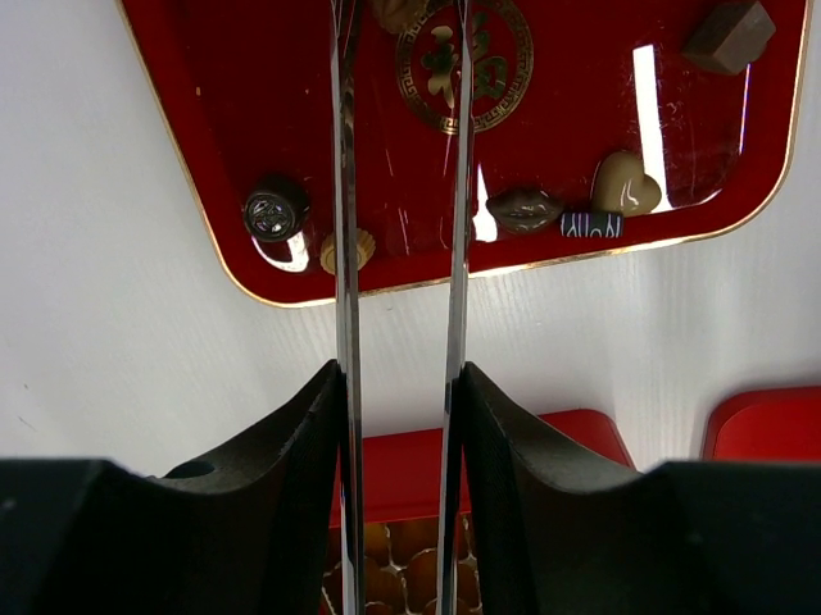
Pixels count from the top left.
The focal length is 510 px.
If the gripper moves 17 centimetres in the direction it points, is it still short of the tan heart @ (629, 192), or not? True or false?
false
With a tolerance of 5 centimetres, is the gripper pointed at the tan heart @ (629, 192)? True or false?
false
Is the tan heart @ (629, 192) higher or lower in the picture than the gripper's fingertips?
higher
